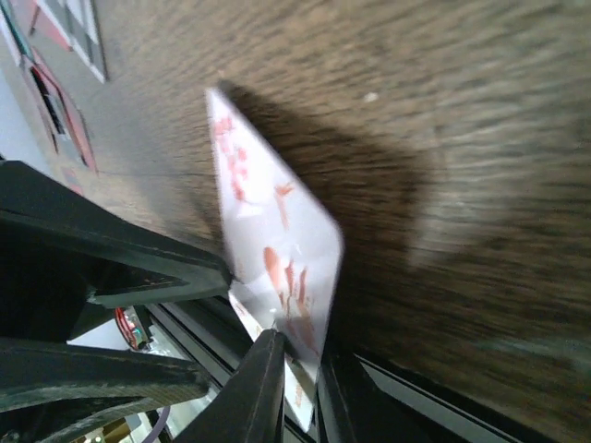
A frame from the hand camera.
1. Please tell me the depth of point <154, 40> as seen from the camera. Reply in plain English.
Roughly 3.9 inches.
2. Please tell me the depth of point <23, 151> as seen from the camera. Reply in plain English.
Roughly 22.6 inches.
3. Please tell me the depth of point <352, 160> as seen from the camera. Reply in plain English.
Roughly 2.4 inches.
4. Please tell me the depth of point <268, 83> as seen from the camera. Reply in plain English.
Roughly 2.8 inches.
